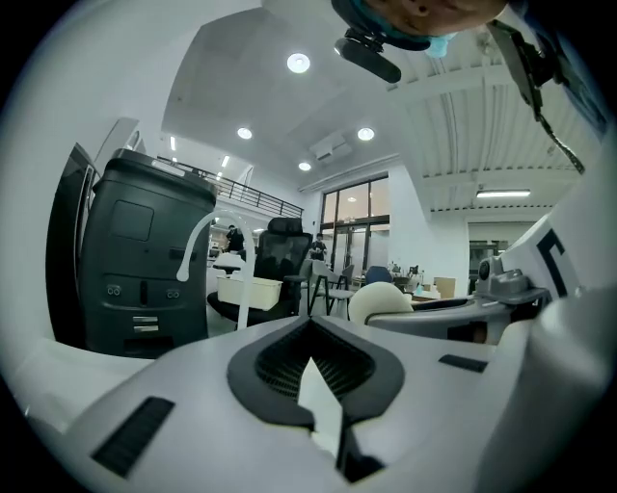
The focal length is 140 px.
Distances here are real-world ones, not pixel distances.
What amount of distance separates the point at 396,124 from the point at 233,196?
542.9 centimetres

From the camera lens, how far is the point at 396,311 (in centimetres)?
10.4

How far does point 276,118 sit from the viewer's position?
11.615 feet

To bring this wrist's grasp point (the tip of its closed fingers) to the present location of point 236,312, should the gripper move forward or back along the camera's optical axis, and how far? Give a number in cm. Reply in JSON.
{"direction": "forward", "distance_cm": 56.6}

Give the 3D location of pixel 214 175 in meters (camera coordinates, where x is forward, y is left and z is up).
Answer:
(4.473, 3.390, 2.535)

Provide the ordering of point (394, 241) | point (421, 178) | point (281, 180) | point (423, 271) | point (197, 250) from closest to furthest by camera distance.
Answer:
1. point (197, 250)
2. point (421, 178)
3. point (423, 271)
4. point (394, 241)
5. point (281, 180)

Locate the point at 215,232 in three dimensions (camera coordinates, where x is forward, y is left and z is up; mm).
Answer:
(4896, 3443, 481)

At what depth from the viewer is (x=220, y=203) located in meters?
4.65

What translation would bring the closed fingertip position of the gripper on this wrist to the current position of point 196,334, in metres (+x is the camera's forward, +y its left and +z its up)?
(0.387, 0.507, -0.346)

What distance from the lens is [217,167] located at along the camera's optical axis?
4.63m

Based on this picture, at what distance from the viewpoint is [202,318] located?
0.55 metres

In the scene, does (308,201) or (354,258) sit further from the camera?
(308,201)

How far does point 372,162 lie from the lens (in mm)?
4422

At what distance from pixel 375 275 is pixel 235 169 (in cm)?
602.6

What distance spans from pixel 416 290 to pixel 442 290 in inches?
86.50

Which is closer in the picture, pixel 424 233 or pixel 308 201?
pixel 424 233

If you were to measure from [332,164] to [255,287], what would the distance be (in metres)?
5.93

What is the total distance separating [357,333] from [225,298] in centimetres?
83.4

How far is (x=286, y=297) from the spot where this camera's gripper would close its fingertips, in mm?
916

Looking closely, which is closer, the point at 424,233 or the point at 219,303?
the point at 219,303

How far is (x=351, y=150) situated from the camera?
14.769 feet

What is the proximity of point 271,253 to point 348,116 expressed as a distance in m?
4.49

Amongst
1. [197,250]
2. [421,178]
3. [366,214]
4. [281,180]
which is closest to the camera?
[197,250]

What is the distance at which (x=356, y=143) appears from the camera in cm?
419.9

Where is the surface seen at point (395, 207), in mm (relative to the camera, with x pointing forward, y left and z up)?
(4036, -2698, 1173)

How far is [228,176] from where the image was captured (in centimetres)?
504.1

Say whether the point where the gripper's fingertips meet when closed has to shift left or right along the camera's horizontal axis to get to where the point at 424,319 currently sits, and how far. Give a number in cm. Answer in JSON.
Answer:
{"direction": "right", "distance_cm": 6.5}
